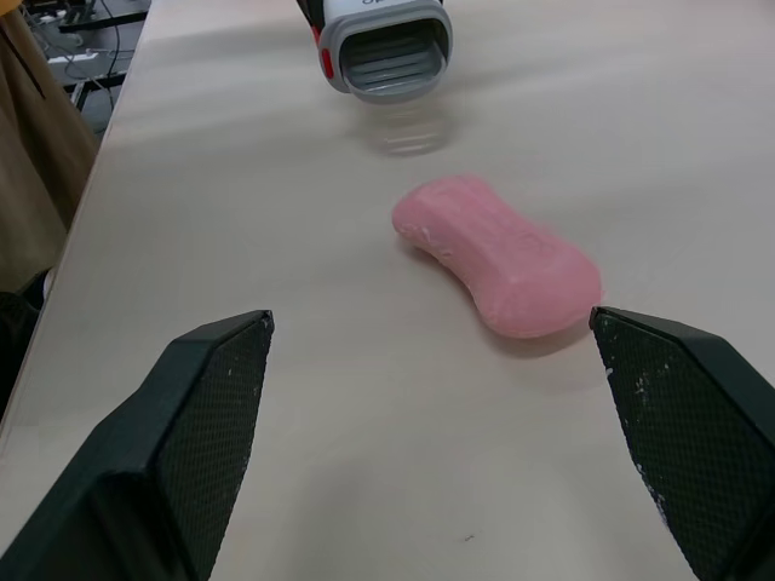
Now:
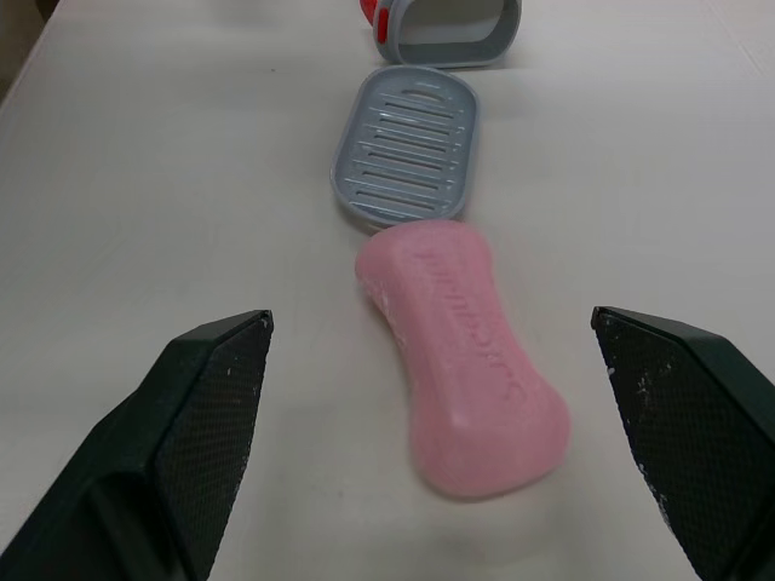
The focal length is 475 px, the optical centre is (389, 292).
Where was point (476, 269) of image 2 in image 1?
[486, 192]
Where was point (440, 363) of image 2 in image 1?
[483, 248]
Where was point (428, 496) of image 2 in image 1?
[509, 354]
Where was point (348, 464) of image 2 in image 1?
[437, 349]
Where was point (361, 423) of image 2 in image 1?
[436, 321]
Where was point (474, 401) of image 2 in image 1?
[519, 261]
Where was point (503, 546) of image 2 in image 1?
[582, 368]
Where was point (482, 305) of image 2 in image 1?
[500, 209]
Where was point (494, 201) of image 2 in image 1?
[481, 166]
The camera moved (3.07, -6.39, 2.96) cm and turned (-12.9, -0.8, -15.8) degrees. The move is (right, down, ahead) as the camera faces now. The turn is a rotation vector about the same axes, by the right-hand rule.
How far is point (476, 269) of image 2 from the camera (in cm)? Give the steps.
Same point in image 1: (486, 192)
Lens distortion: small
Corrected for the turn = (486, 192) rotated by (12.9, 0.8, 15.8) degrees = (541, 108)
Parallax in y = 108 - 269 = -161 px
Pixels from centre = 108 - 292 = -184 px
Depth = (focal length × move down - pixels from centre × move ahead) / parallax = (475 × (-6.39) - (-184) × 2.96) / (-161) = (-3035.25 - (-544.64)) / (-161) = -2490.61 / (-161) = 15.5 cm
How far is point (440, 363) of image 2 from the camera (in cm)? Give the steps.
Same point in image 1: (483, 248)
Lens distortion: small
Corrected for the turn = (483, 248) rotated by (12.9, 0.8, 15.8) degrees = (518, 167)
Parallax in y = 167 - 363 = -196 px
Pixels from centre = 167 - 292 = -125 px
Depth = (focal length × move down - pixels from centre × move ahead) / parallax = (475 × (-6.39) - (-125) × 2.96) / (-196) = (-3035.25 - (-370)) / (-196) = -2665.25 / (-196) = 13.6 cm
